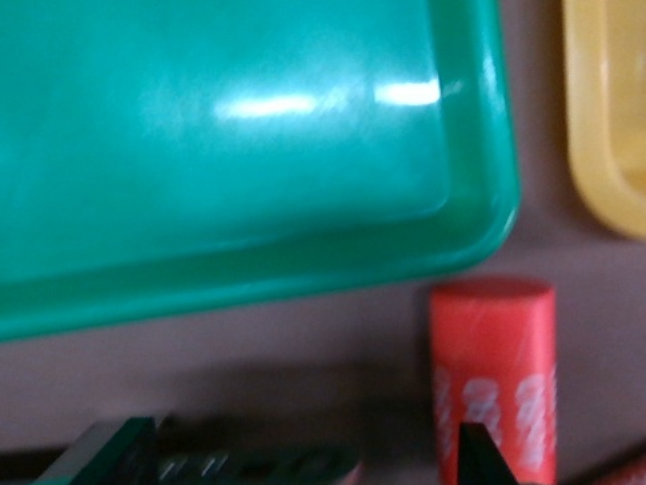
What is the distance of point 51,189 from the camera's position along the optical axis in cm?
22.0

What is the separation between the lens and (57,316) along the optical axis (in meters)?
0.206

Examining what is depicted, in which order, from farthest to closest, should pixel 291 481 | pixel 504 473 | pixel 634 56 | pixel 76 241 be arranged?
1. pixel 76 241
2. pixel 634 56
3. pixel 291 481
4. pixel 504 473

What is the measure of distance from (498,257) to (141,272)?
149mm

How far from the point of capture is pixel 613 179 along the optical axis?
0.593 ft

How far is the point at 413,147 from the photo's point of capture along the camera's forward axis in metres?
0.209

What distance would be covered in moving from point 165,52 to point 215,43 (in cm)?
2.0

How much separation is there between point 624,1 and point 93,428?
281mm

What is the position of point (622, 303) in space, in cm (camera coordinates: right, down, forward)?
(12.8, 2.6, 21.3)

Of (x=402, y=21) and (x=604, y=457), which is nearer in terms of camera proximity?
(x=402, y=21)

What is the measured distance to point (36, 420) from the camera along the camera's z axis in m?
0.235

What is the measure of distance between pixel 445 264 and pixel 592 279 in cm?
6.9

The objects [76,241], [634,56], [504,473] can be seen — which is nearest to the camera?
[504,473]

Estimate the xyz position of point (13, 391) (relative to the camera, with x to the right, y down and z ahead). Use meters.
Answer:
(-0.138, 0.066, 0.234)

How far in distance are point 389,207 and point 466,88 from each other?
55 mm

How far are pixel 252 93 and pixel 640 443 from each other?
227 mm

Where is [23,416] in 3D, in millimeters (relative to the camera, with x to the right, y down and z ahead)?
(-135, 78, 235)

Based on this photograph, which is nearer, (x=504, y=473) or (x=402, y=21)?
(x=504, y=473)

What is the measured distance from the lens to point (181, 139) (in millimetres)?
214

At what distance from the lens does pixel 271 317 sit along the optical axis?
222mm

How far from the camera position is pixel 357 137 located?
209mm

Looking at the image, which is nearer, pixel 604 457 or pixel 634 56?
pixel 634 56

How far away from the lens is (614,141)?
0.662 feet
